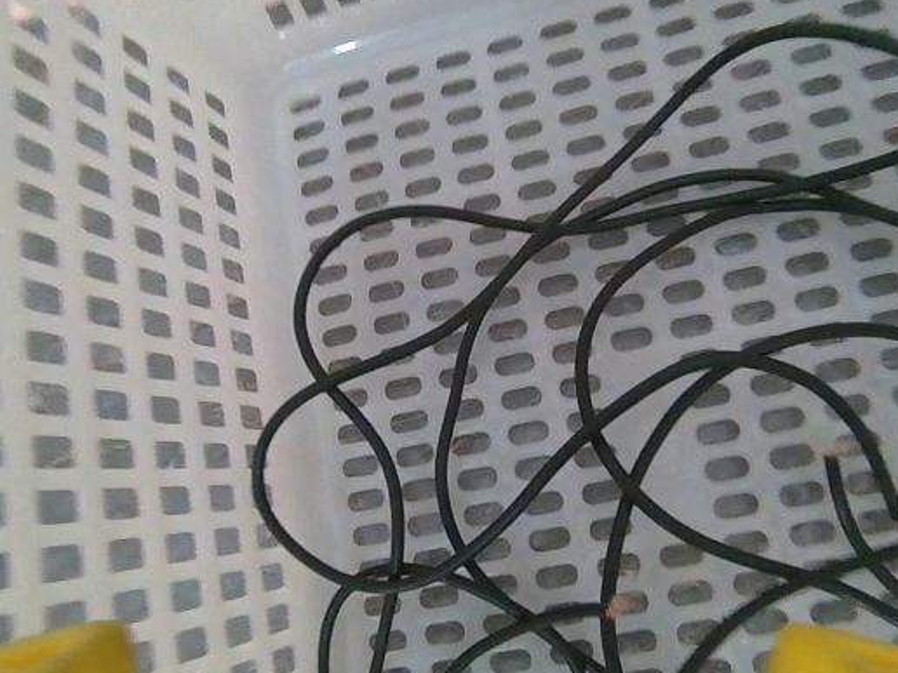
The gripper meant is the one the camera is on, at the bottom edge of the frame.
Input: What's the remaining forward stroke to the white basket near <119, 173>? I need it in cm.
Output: 9.1
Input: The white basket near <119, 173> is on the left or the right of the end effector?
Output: left
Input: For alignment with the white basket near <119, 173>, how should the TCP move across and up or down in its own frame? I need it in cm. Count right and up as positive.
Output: -7.5, 5.2
